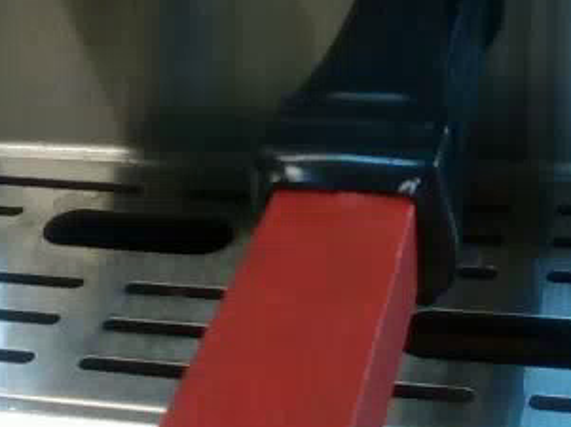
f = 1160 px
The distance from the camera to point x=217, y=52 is 0.34 m.
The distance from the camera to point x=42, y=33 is 0.35 m.
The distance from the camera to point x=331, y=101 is 0.16 m.
